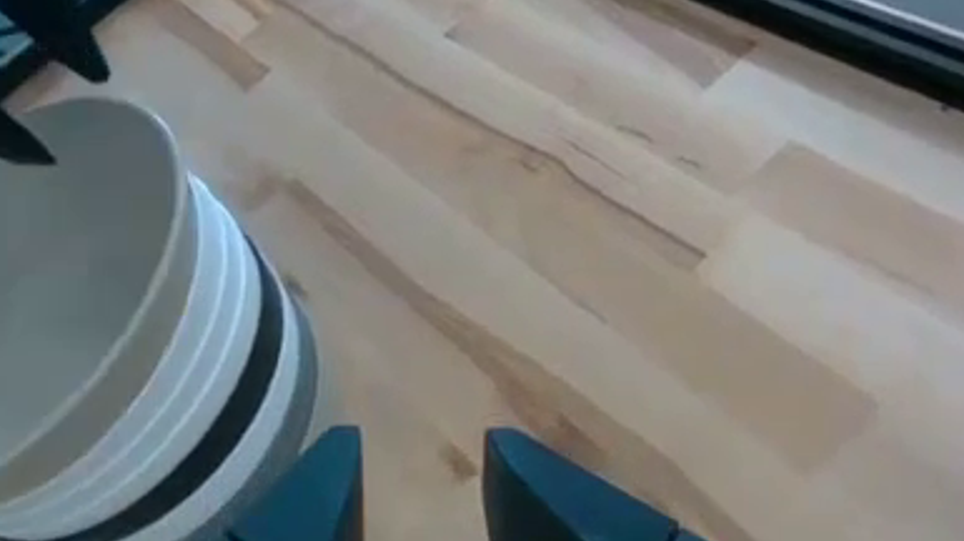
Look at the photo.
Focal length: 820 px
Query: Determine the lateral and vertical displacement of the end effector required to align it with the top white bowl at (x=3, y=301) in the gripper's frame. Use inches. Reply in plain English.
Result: The sideways and vertical offset from the gripper's axis to the top white bowl at (x=3, y=301) is 6.5 inches left and 2.3 inches down.
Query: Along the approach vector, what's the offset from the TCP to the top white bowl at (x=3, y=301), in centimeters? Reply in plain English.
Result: The gripper's remaining advance to be level with the top white bowl at (x=3, y=301) is 23.2 centimeters.
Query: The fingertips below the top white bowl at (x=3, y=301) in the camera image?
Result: Yes.
